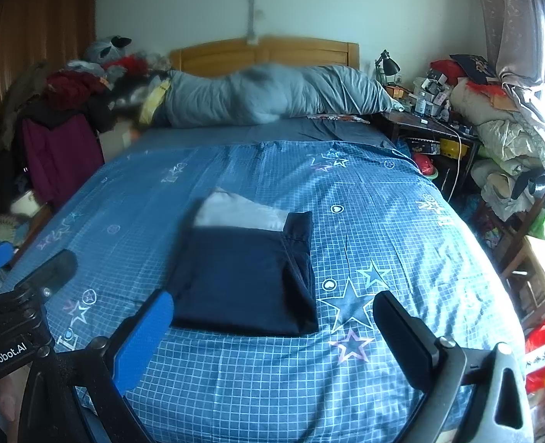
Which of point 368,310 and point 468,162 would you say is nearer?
point 368,310

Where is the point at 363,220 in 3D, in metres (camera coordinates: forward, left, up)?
(0.563, -0.224, 0.003)

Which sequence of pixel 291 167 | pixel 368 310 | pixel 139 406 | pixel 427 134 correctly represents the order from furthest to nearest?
1. pixel 427 134
2. pixel 291 167
3. pixel 368 310
4. pixel 139 406

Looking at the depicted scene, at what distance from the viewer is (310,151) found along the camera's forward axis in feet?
2.95

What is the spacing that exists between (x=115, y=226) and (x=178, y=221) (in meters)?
0.20

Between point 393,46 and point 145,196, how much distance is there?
1.91 metres

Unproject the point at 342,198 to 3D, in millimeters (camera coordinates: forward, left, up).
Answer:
(643, -192, 65)

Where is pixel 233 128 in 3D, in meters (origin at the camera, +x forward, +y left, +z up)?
(1.184, 0.205, 0.488)

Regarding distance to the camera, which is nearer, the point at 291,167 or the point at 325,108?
the point at 291,167

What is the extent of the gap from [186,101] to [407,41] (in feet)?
5.54

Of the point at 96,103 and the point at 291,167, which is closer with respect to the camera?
the point at 291,167

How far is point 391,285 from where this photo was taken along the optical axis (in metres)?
0.41

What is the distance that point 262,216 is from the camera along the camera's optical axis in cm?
52.3

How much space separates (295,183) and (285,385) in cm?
55.1

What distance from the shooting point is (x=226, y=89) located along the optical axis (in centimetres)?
116.2

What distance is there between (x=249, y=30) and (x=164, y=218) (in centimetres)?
155.2

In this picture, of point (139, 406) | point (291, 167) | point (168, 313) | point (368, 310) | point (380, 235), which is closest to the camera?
point (168, 313)

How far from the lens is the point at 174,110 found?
1.25 metres

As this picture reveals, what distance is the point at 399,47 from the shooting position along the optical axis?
128.6 cm

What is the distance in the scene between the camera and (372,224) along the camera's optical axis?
0.55 m

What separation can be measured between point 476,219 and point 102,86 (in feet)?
8.10

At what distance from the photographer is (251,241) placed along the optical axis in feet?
1.50

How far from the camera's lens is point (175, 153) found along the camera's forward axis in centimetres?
95.8
